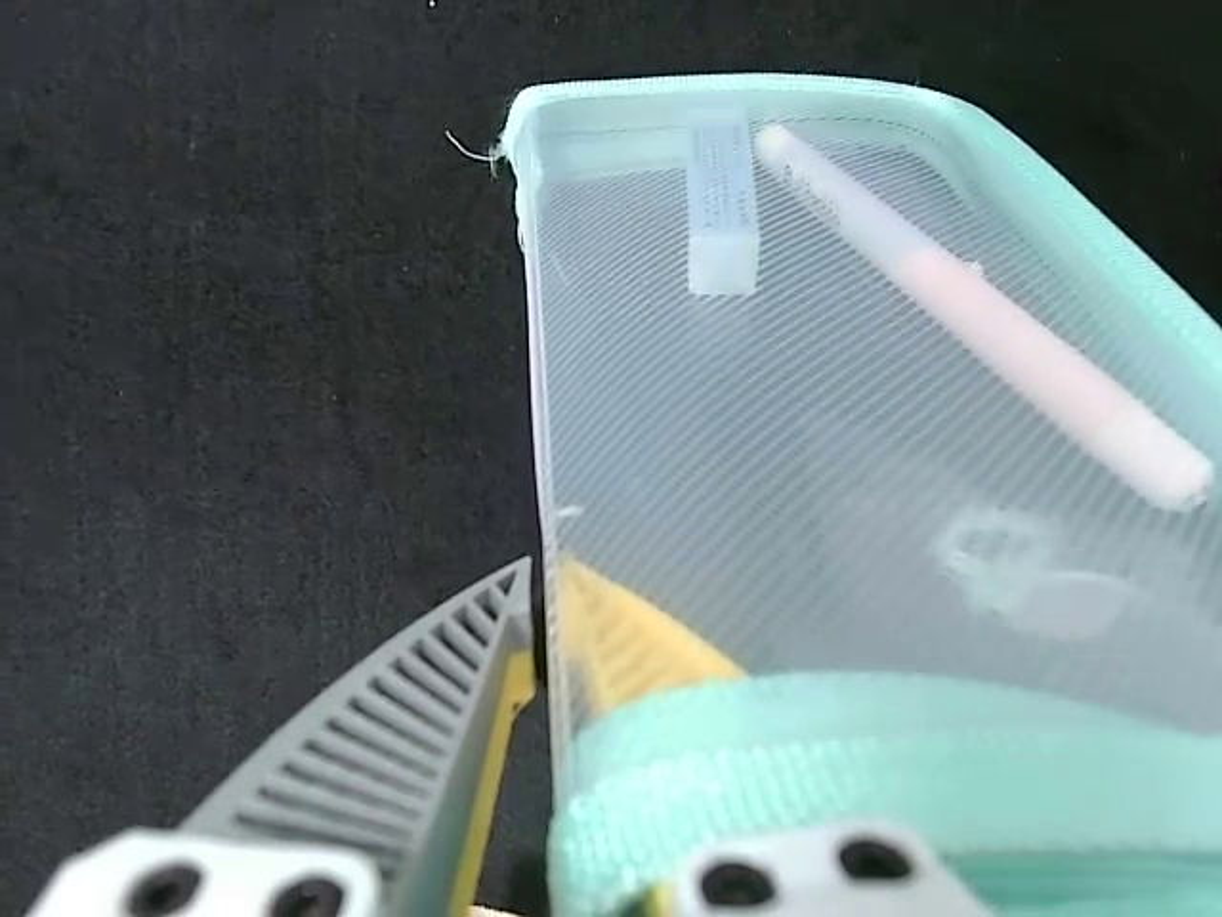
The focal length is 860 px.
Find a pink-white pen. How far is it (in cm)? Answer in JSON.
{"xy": [993, 325], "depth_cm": 18.9}
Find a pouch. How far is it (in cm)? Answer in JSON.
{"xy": [841, 423], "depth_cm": 20.3}
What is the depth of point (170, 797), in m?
0.276
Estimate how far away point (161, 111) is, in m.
0.257
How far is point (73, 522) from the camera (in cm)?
26.9
